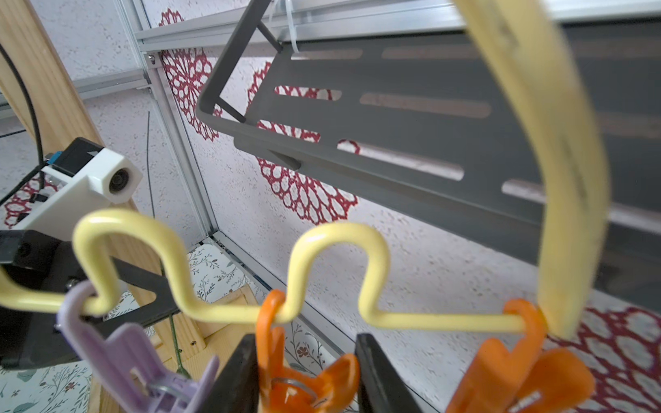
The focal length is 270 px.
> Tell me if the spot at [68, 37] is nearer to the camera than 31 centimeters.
no
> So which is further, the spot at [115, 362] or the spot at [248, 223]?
the spot at [248, 223]
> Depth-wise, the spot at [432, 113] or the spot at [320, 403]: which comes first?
the spot at [320, 403]
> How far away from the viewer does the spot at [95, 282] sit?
6.5 centimeters
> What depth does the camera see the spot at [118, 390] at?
8.2 centimeters
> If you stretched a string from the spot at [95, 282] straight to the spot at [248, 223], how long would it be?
50.7 centimeters
